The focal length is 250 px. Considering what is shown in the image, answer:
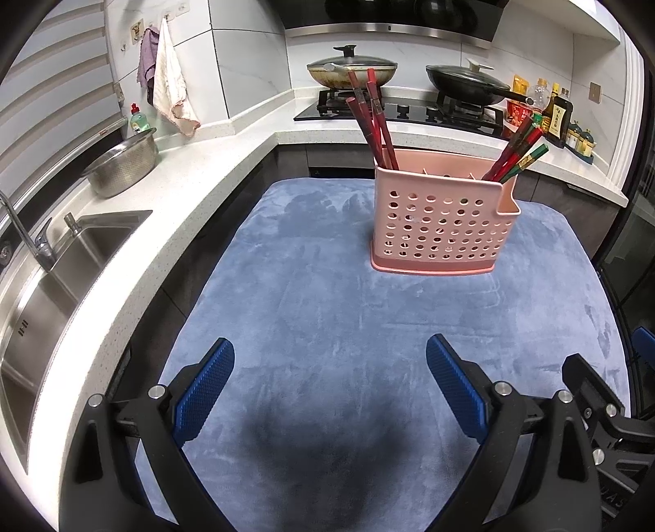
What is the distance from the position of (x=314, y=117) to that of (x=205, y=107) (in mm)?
339

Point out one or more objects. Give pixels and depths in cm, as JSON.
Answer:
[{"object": "blue-mat tabletop", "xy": [311, 311], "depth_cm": 29.6}]

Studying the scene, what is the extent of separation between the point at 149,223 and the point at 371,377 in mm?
421

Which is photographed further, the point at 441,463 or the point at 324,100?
the point at 324,100

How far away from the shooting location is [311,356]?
0.848 feet

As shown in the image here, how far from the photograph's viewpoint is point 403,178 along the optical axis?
0.225m

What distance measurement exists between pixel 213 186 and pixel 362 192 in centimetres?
27.9

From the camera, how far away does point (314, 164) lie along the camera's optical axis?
0.683 m

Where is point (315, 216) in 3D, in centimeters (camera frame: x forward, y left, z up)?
(41.8, 2.2, 8.2)

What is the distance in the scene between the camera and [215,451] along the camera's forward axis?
187 millimetres

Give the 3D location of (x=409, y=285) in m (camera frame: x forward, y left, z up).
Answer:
(0.309, -0.104, -0.025)

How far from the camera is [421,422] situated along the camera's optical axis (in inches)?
7.78

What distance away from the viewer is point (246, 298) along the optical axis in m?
0.316

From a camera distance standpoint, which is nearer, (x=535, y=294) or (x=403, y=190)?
(x=403, y=190)

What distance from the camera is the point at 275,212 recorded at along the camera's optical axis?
433 mm

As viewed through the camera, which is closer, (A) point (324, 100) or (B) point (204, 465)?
(B) point (204, 465)

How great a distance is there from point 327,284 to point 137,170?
61.6cm

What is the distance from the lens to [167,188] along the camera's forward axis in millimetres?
446
